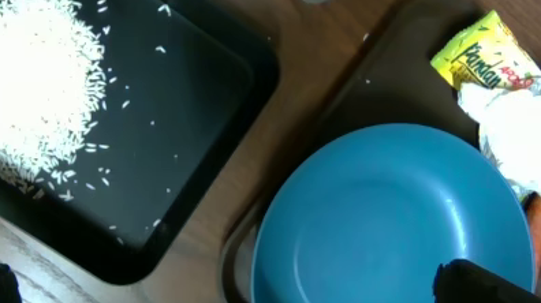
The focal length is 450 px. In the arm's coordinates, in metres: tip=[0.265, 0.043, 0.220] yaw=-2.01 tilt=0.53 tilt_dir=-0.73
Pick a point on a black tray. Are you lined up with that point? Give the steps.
Black tray: pixel (198, 88)
Spot straight below the gripper: (170, 189)
Offset right in the picture ≈ 0.019 m
Offset up in the picture ≈ 0.074 m
Picture right, in the arm's axes = (cos(yaw), sin(yaw)) = (cos(-2.01), sin(-2.01)) = (-0.425, -0.905)
Picture up, in the arm's axes = (-sin(yaw), cos(yaw)) = (0.905, -0.425)
Move = offset right × picture right + offset up × picture up = 0.019 × (-0.425, -0.905) + 0.074 × (0.905, -0.425) = (0.059, -0.049) m
Target = tip + move = (0.265, 0.043) + (0.059, -0.049) = (0.324, -0.006) m
Distance to move = √(0.059² + (-0.049)²) = 0.077 m
Lined up (within 0.02 m)? 0.077 ≥ 0.02, so no
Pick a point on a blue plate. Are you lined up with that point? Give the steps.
Blue plate: pixel (395, 204)
Spot straight below the gripper: (170, 189)
Offset right in the picture ≈ 0.172 m
Offset up in the picture ≈ -0.011 m
Picture right, in the arm's axes = (cos(yaw), sin(yaw)) = (cos(-2.01), sin(-2.01)) = (-0.425, -0.905)
Picture up, in the arm's axes = (-sin(yaw), cos(yaw)) = (0.905, -0.425)
Move = offset right × picture right + offset up × picture up = 0.172 × (-0.425, -0.905) + (-0.011) × (0.905, -0.425) = (-0.083, -0.151) m
Target = tip + move = (0.265, 0.043) + (-0.083, -0.151) = (0.182, -0.108) m
Distance to move = √((-0.083)² + (-0.151)²) = 0.172 m
Lined up (within 0.02 m)? 0.172 ≥ 0.02, so no
